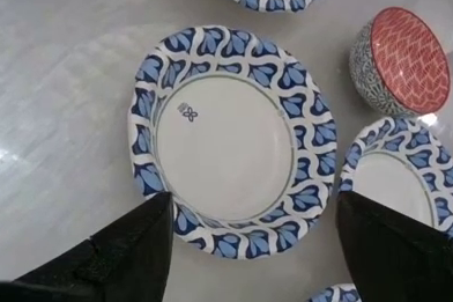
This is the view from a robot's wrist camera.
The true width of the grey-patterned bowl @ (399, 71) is 121 mm.
